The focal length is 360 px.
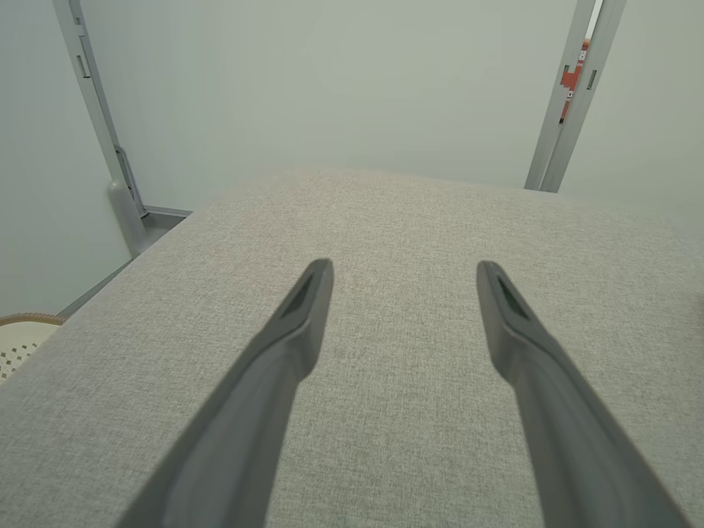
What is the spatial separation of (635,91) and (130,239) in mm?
1041

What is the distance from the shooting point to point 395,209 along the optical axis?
1.282 feet

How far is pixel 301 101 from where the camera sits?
2.484ft

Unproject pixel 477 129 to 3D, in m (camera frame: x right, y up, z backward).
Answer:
(0.258, 0.280, -0.706)

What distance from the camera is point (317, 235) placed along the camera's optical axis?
1.145 ft

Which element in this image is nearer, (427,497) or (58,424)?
(427,497)

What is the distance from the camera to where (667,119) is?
0.61m

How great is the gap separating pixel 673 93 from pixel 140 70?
108.5cm

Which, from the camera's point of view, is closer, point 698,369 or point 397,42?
point 698,369

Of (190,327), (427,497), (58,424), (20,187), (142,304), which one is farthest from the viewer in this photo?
(20,187)

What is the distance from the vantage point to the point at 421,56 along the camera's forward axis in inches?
25.79

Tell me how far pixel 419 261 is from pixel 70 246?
64.7 cm

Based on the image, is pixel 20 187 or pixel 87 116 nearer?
pixel 20 187

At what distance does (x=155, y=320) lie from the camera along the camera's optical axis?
0.891 ft

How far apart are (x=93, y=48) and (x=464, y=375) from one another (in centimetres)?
99.7

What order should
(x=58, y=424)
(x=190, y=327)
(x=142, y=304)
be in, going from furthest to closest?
(x=142, y=304) → (x=190, y=327) → (x=58, y=424)

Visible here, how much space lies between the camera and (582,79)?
61.2 centimetres

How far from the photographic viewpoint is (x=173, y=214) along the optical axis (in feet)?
3.28

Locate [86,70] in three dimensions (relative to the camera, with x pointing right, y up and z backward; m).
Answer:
(-0.443, 0.323, -0.615)

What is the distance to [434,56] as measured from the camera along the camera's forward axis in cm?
65.1

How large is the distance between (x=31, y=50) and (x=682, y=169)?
1161mm

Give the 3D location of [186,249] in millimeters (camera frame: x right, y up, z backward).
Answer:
(-151, 14, -346)

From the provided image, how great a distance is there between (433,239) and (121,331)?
25.9 centimetres
